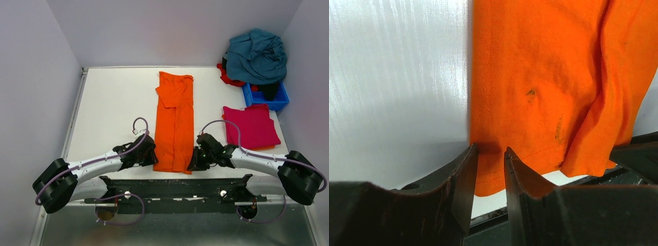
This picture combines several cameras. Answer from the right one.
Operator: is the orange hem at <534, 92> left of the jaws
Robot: no
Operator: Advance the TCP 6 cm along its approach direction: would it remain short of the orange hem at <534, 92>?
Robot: no
